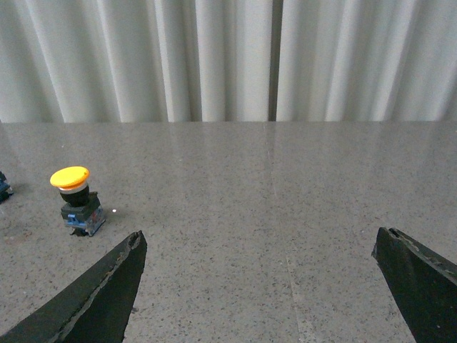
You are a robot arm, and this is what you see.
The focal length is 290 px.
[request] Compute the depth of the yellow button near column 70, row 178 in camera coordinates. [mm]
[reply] 300
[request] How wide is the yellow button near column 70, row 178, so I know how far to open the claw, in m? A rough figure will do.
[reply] 0.04
